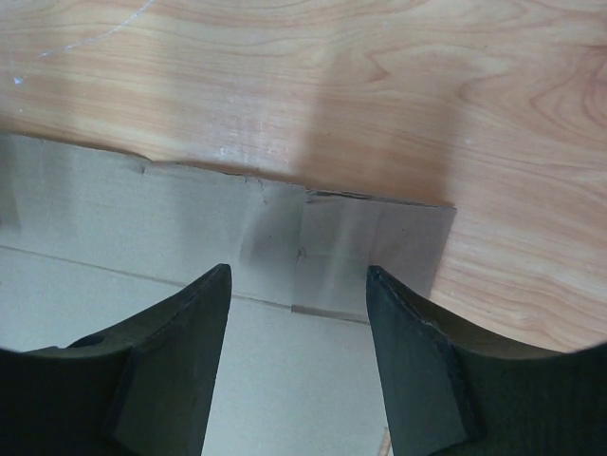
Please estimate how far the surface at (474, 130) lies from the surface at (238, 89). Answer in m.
0.088m
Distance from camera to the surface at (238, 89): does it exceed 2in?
yes
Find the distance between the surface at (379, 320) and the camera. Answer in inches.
4.9in
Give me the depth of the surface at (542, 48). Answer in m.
0.119m
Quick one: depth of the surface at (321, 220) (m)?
0.154m
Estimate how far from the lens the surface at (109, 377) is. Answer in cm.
6.1cm
